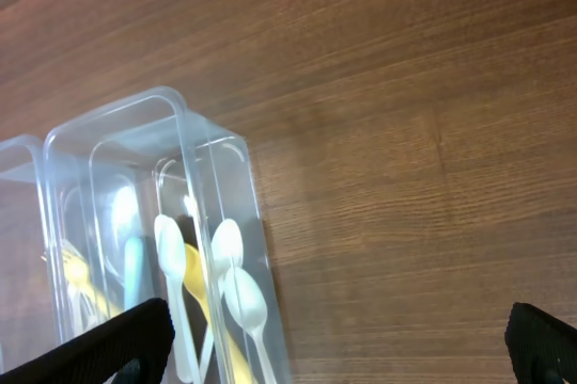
Question: How far apart are the jaw tips and the white spoon at (x=246, y=302)?
Answer: 0.233 meters

Question: Is 0.5 meters more than the distance from the fingertips to the yellow spoon at (x=193, y=282)?
Answer: yes

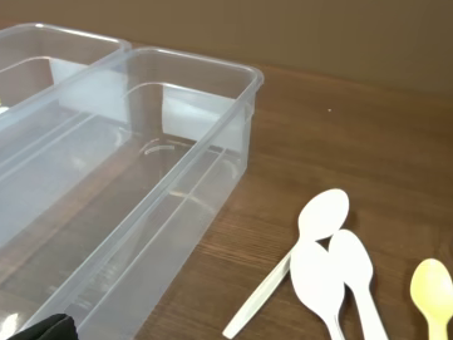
Question: How far apart are the jaw tips and the yellow spoon at (x=432, y=282)?
Answer: 0.237 meters

Question: Is 0.1 meters more than the distance from the fingertips to the white spoon at (x=323, y=216)?
Answer: no

